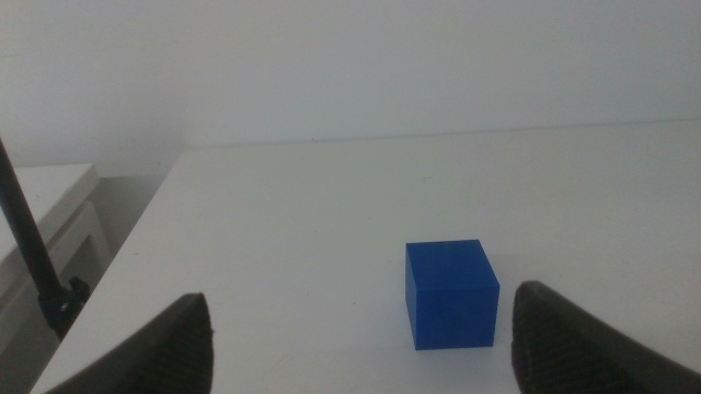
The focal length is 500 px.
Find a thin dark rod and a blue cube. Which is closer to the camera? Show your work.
Thin dark rod: pixel (15, 208), depth: about 38.9 cm
Blue cube: pixel (451, 278), depth: about 30.0 cm
Depths: 30.0 < 38.9
Answer: blue cube
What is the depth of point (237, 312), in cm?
36.4
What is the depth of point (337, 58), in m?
0.580
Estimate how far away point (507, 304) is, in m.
0.355
